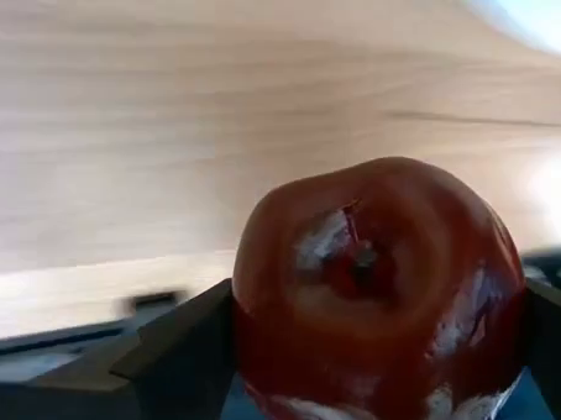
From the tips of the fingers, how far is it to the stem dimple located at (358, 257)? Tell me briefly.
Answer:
Approximately 2.8 centimeters.
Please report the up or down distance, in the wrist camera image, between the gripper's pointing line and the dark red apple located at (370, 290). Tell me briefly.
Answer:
1.5 centimeters up relative to the gripper axis.
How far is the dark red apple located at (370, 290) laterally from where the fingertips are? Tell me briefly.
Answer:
Maybe 0.3 centimeters to the left.
